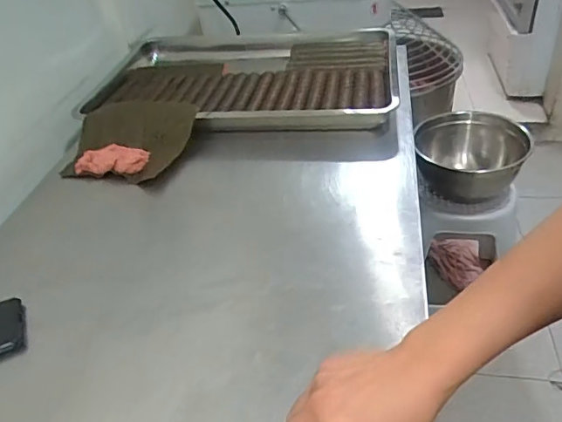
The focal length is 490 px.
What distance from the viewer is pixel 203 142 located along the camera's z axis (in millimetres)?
835

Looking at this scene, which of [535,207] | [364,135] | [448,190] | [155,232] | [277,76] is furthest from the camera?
[535,207]

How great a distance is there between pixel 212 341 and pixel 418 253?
0.265 meters

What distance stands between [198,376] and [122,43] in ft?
2.779

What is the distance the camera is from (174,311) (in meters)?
0.564

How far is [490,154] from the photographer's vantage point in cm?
122.9

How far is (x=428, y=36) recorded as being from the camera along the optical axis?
1548mm

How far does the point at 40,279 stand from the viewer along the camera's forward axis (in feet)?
2.003

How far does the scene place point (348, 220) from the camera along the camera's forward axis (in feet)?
2.176

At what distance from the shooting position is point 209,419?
45.6cm

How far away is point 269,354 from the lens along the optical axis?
506 mm

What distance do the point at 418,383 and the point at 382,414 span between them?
3.1 cm

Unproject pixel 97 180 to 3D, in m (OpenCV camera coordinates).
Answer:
(-0.293, -0.049, 0.775)

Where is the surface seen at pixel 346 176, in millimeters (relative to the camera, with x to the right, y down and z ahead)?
(98, -51, 725)

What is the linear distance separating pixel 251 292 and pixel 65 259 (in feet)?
0.857

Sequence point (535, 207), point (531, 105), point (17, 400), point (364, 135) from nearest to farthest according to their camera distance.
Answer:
1. point (17, 400)
2. point (364, 135)
3. point (535, 207)
4. point (531, 105)

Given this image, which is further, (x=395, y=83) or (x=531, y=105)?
(x=531, y=105)

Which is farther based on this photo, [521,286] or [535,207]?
[535,207]

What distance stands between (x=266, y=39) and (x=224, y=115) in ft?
1.209

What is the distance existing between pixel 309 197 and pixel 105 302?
306mm

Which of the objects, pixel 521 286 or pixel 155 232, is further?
pixel 155 232

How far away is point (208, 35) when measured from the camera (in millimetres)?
1199

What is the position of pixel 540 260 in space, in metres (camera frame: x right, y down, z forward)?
(0.170, 0.032, 0.319)
